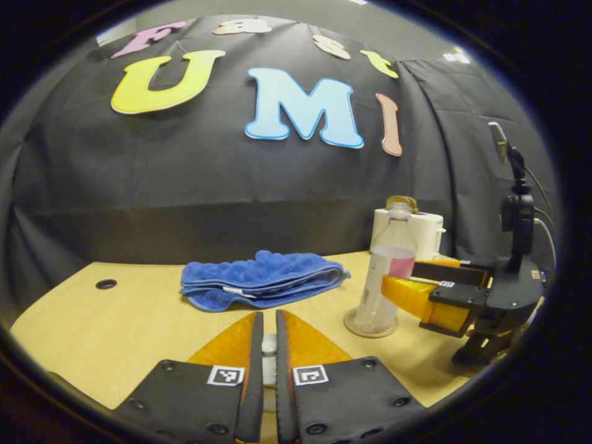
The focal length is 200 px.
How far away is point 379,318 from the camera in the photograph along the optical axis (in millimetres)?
222

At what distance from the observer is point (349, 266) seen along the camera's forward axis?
1.713 ft

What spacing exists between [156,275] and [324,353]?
0.468 m

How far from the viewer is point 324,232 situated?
57.7cm

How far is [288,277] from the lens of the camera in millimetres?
360

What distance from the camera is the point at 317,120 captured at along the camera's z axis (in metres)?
0.515

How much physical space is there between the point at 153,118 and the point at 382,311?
2.193 ft

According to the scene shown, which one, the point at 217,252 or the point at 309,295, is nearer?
the point at 309,295

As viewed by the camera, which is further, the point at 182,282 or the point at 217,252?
the point at 217,252

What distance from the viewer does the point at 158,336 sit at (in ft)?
0.614

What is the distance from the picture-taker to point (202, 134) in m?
0.415

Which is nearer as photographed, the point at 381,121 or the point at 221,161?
the point at 221,161

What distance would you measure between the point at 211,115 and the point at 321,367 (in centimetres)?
57.5

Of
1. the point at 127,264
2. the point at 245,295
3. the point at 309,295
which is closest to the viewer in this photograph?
the point at 245,295

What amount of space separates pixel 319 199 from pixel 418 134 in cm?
56.1

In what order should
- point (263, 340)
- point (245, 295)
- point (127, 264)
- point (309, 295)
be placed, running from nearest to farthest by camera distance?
point (263, 340), point (245, 295), point (309, 295), point (127, 264)

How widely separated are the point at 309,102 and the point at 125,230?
675 mm

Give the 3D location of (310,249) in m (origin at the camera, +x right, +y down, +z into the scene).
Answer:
(0.044, 0.091, 0.574)

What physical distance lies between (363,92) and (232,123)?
49.8 cm

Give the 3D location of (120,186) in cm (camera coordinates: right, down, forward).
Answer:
(-44.0, -10.8, 34.6)

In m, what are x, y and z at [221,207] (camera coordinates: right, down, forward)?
(-0.182, -0.041, 0.461)

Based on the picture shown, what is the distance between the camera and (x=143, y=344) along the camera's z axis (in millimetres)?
158

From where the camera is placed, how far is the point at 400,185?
25.19 inches
